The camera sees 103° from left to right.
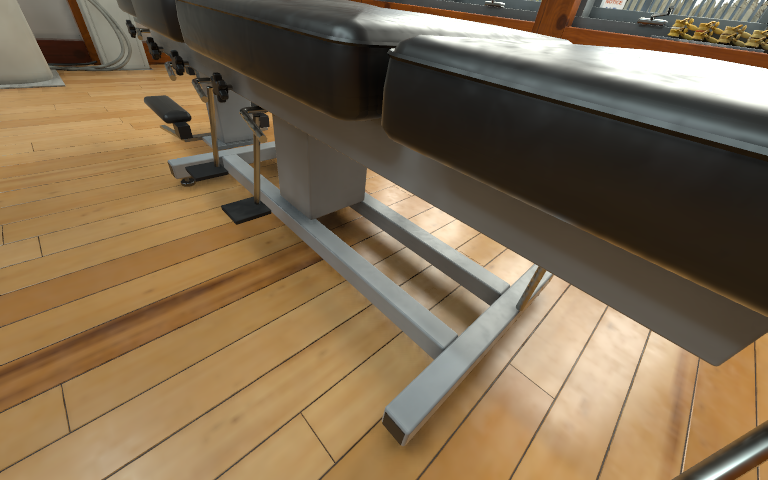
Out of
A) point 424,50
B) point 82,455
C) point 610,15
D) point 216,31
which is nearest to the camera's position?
point 424,50

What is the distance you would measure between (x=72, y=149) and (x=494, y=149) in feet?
5.179

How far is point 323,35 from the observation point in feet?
0.799

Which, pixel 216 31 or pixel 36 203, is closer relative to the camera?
pixel 216 31

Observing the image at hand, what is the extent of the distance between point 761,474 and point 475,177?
795 millimetres

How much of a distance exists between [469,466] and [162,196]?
1.082 metres

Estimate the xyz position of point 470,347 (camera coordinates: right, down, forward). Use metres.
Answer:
(0.157, 0.195, 0.554)

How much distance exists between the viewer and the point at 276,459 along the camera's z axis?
459 mm

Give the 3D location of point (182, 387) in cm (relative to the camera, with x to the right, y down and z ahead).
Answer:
(-34.5, 25.3, 52.4)

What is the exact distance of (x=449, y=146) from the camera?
204 millimetres

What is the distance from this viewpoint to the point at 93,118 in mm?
1387

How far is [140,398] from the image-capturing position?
50.3 centimetres

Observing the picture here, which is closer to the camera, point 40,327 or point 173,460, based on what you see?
point 173,460

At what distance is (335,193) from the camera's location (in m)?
0.816

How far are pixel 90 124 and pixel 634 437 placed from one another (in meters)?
2.079

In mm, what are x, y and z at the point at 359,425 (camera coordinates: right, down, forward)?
(-41, 309, 509)

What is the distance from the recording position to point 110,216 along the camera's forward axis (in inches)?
33.82

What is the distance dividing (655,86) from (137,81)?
261.8 cm

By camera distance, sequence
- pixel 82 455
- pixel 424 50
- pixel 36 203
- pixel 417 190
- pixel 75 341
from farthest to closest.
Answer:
pixel 36 203 → pixel 75 341 → pixel 82 455 → pixel 417 190 → pixel 424 50

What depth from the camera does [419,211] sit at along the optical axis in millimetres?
1072

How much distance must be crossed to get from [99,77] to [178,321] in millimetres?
2194

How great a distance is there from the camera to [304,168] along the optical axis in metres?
0.729

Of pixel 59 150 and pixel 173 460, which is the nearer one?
pixel 173 460
